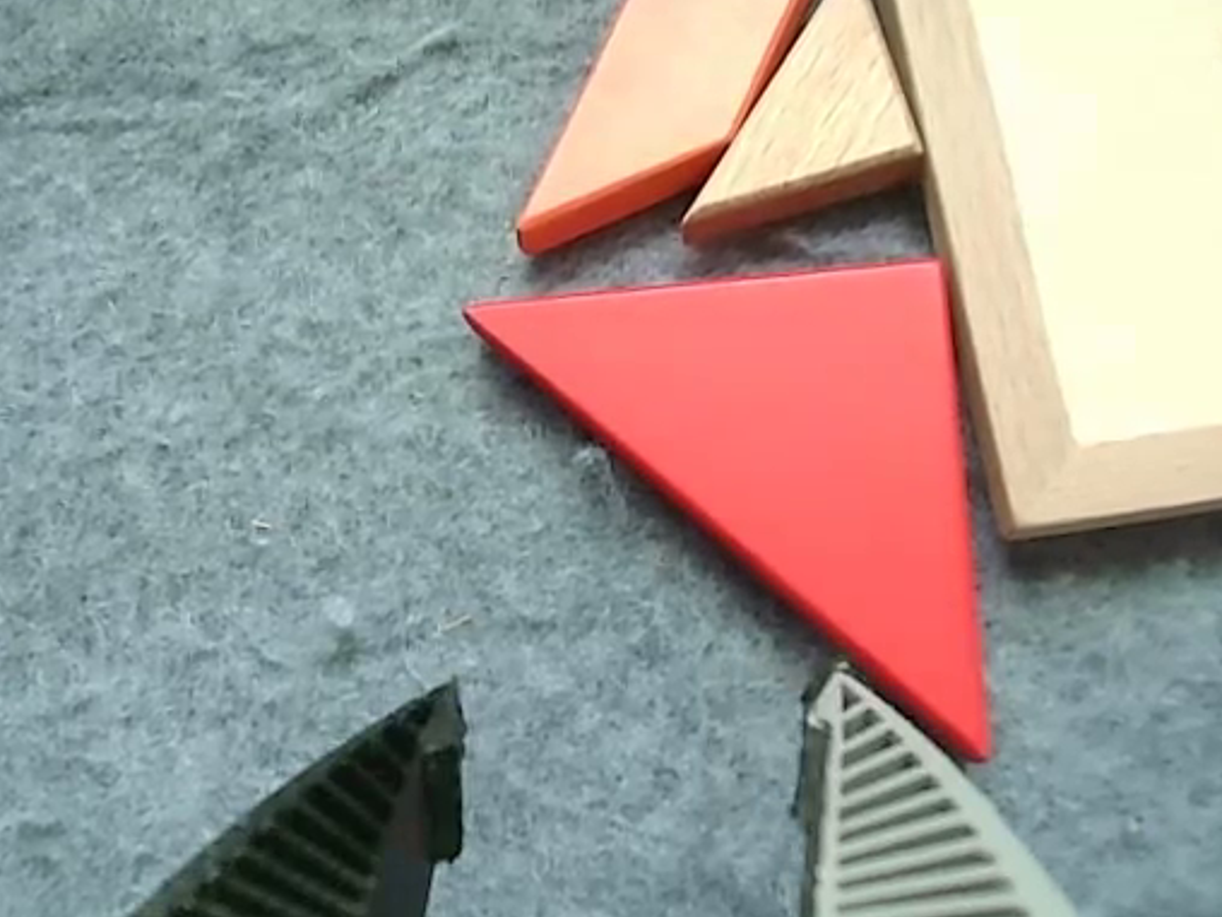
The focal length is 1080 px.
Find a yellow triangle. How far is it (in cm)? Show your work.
Location: (826, 135)
Edges: (761, 101), (893, 184)
Size in pixels = sqrt((893 - 761)^2 + (184 - 101)^2) = 156 px
True size: about 2.2 cm
Distance = focal length * true size / size in pixels = 1080 * 2.2 / 156 = 15.2 cm
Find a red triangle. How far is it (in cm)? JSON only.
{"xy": [785, 400], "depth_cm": 14.8}
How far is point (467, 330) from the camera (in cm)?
17.1
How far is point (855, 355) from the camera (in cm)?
14.7
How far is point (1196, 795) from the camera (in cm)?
13.7
